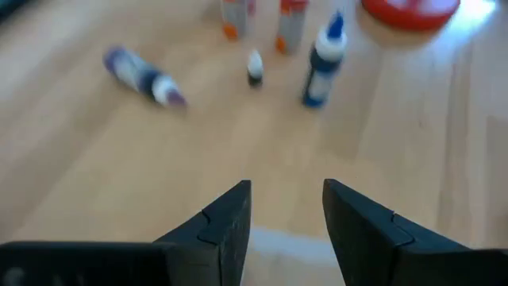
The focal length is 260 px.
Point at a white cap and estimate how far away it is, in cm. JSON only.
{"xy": [255, 67], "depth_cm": 30.5}
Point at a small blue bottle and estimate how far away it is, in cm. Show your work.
Location: (327, 54)
Edge pixels: (310, 55), (339, 64)
Size in the image = sqrt((339 - 310)**2 + (64 - 55)**2) = 30 px
Actual size ~ 3.1 cm
Depth = focal length * actual size / size in the image = 260 * 3.1 / 30 = 26.9 cm
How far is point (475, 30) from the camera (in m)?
0.408
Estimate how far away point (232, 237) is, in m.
0.068
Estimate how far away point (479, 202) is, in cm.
27.5
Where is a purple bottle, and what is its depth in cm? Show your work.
Location: (131, 70)
Edge pixels: (137, 91), (153, 67)
Size in the image = sqrt((153 - 137)**2 + (91 - 67)**2) = 29 px
Actual size ~ 3.4 cm
Depth = focal length * actual size / size in the image = 260 * 3.4 / 29 = 30.5 cm
